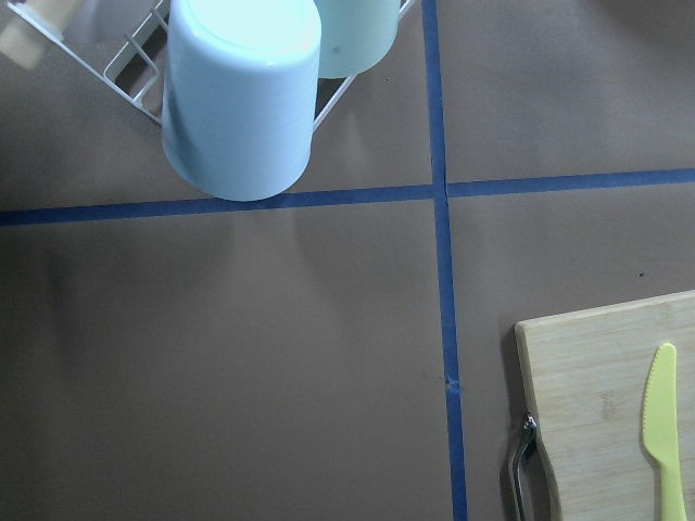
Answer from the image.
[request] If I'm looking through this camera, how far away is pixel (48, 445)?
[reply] The distance between the lens and pixel (48, 445) is 342 mm.
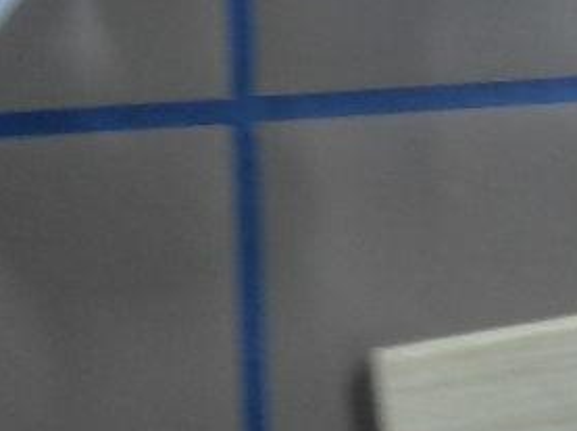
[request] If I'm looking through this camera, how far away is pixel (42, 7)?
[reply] The distance between the lens and pixel (42, 7) is 369 mm.
